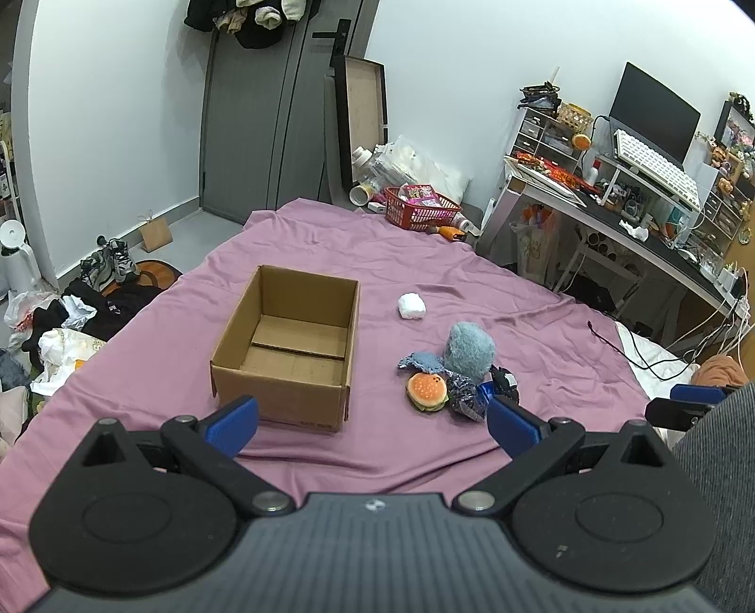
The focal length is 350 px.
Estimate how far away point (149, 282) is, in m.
1.178
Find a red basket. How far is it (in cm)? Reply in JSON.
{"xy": [407, 216], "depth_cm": 89.0}
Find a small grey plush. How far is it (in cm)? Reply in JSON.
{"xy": [470, 348], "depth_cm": 48.1}
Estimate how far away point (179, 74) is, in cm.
110.2
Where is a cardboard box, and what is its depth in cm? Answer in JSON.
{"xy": [284, 350], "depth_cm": 50.6}
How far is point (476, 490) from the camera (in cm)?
6.3
